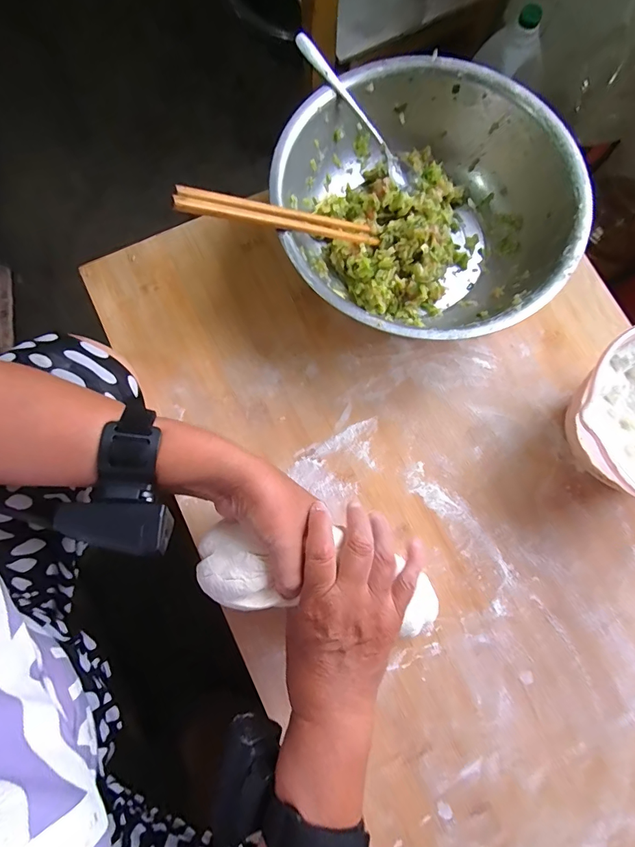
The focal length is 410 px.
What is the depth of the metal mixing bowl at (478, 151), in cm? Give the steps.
Opposite edges: (270, 200), (595, 200)
Real size across the line of sight ≈ 31.7 cm
Size in pixels = 595 - 270 = 325 px
Depth = focal length * real size / size in pixels = 410 * 31.7 / 325 = 40.0 cm
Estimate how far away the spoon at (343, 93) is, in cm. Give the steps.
Opposite edges: (296, 35), (411, 190)
Real size across the line of sight ≈ 18.5 cm
Size in pixels = sqrt((411 - 296)^2 + (190 - 35)^2) = 193 px
Depth = focal length * real size / size in pixels = 410 * 18.5 / 193 = 39.3 cm
